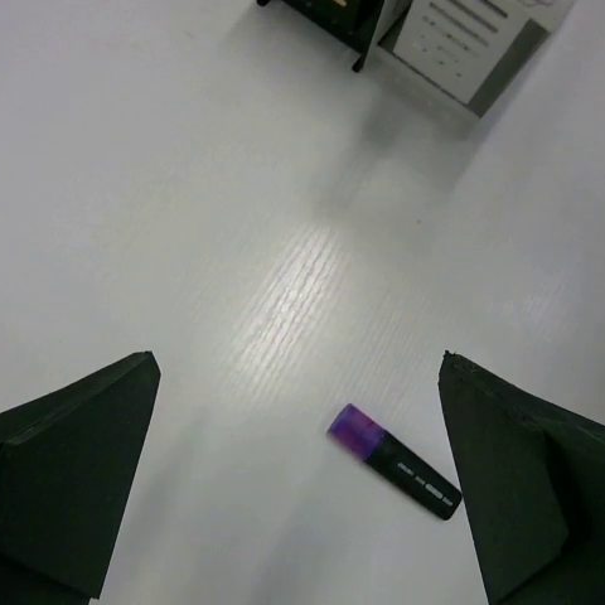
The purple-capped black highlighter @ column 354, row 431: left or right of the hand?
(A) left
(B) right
B
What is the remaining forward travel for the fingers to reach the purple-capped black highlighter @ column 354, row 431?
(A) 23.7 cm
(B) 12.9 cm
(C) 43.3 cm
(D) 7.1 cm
D
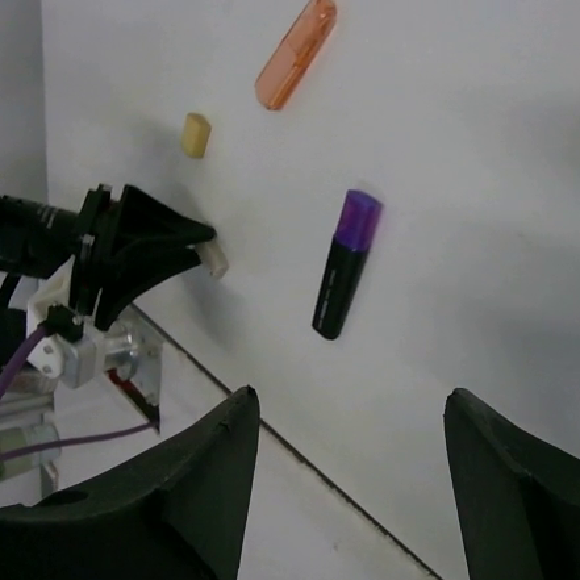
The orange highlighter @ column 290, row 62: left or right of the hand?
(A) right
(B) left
B
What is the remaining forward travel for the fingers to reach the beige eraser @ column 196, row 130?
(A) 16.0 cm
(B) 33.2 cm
B
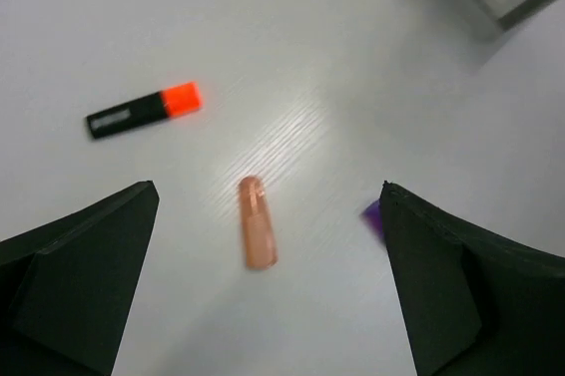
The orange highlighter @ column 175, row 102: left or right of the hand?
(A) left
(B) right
A
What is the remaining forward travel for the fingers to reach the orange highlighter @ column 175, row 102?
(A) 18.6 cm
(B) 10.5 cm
A
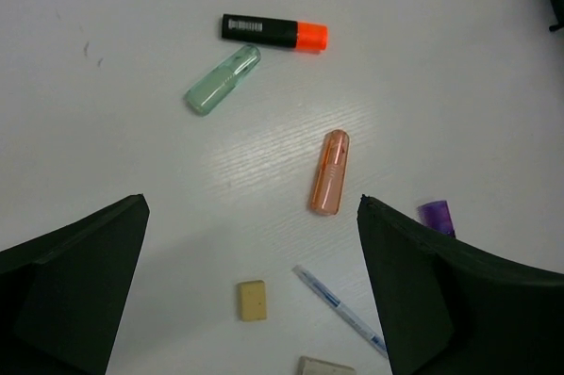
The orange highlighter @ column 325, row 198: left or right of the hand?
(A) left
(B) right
B
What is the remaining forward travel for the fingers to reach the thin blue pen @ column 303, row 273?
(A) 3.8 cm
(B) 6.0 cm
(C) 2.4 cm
B
